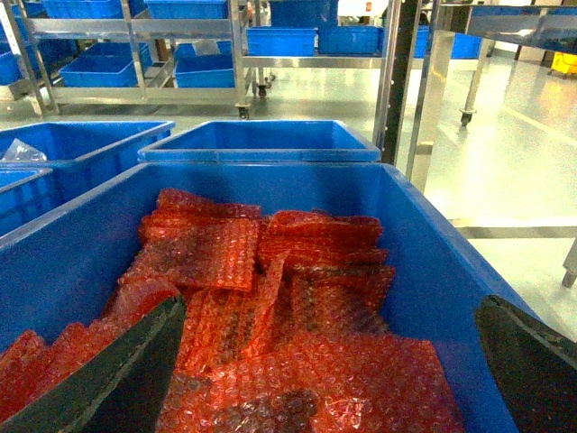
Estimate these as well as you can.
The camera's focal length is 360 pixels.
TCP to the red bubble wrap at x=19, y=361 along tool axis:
80 mm.
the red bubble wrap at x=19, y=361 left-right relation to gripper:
Left.
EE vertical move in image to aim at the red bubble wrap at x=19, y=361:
Down.
